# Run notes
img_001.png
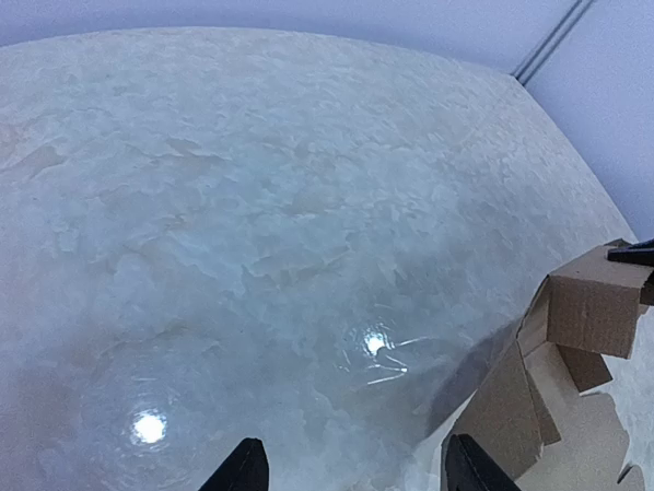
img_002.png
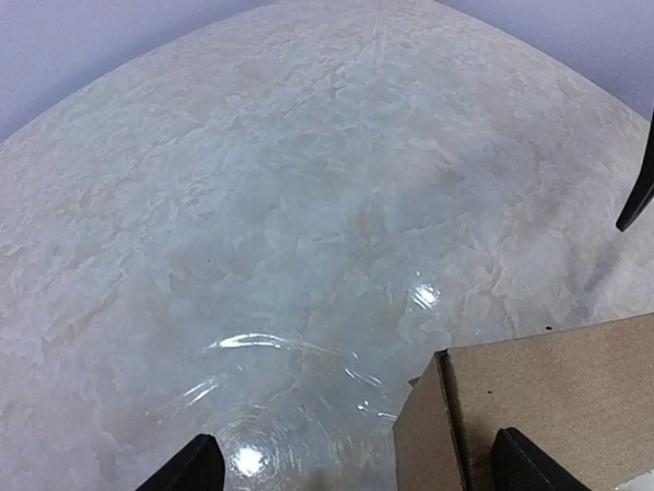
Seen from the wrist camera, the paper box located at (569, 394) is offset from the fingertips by 0.069 m right.
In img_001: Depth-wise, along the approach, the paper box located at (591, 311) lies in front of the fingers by 0.094 m.
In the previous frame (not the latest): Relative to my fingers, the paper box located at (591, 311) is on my right.
